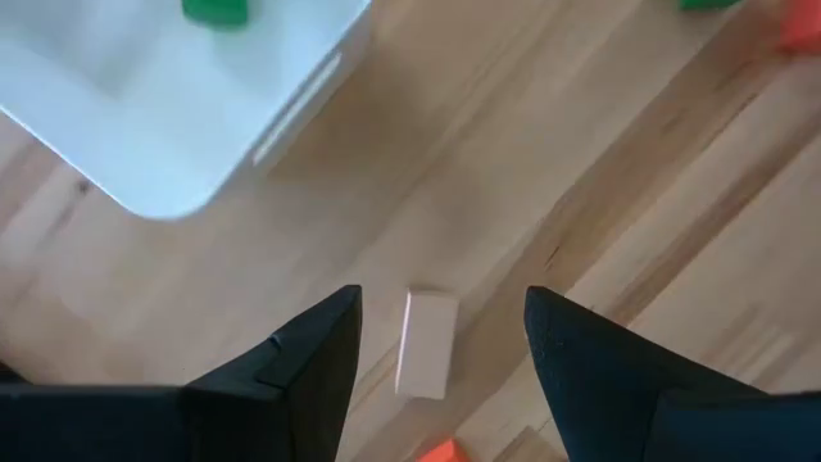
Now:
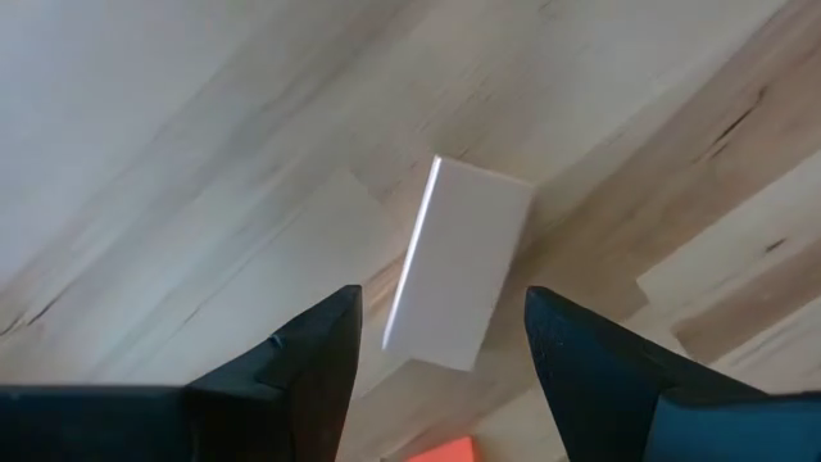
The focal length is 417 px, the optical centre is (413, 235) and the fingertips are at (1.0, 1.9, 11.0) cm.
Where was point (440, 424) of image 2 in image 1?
[432, 434]
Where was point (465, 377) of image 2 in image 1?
[443, 404]
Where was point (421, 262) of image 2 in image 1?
[408, 345]
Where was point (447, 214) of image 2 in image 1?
[417, 321]
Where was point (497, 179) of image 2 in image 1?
[438, 300]
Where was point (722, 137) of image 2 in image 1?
[549, 260]
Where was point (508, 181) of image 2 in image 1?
[444, 300]
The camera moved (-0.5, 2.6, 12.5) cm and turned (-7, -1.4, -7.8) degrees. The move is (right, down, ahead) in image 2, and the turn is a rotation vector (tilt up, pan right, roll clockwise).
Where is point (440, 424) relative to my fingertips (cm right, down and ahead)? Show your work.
In image 1: (432, 434)
Lens distortion: small
Without the rotation = (432, 434) rotated by (7, 1.4, 7.8) degrees = (418, 376)
Disparity in y = 376 - 424 = -48 px
Pixels from centre = 376 - 235 = 141 px
Depth = (focal length * move down - pixels from centre * move ahead) / disparity = (417 * 2.6 - 141 * 12.5) / (-48) = (1084.2 - 1762.5) / (-48) = -678.3 / (-48) = 14.1 cm
Right of the camera = (x - centre x) * depth / focal length = (440 - 413) * 14.1 / 417 = 0.9 cm
Down from the camera = (y - centre y) * depth / focal length = (424 - 235) * 14.1 / 417 = 6.4 cm
From the fingertips = (right, down, depth) - fingertips = (0.9, 6.4, 14.1) - (1.0, 1.9, 11.0) = (-0.1, 4.5, 3.1) cm
Is that point where the fingertips would close? no
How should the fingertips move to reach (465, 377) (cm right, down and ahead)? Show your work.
In image 1: (443, 404)
Lens distortion: small
Without the rotation = (443, 404) rotated by (7, 1.4, 7.8) degrees = (433, 351)
Disparity in x = 433 - 465 = -32 px
Pixels from centre = 433 - 413 = 20 px
Depth = (focal length * move right - pixels from centre * move ahead) / disparity = (417 * (-0.5) - 20 * 12.5) / (-32) = (-208.5 - 250) / (-32) = -458.5 / (-32) = 14.3 cm
Right of the camera = (x - centre x) * depth / focal length = (465 - 413) * 14.3 / 417 = 1.8 cm
Down from the camera = (y - centre y) * depth / focal length = (377 - 235) * 14.3 / 417 = 4.9 cm
From the fingertips = (right, down, depth) - fingertips = (1.8, 4.9, 14.3) - (1.0, 1.9, 11.0) = (0.8, 3.0, 3.3) cm
Is that point where the fingertips would close? no
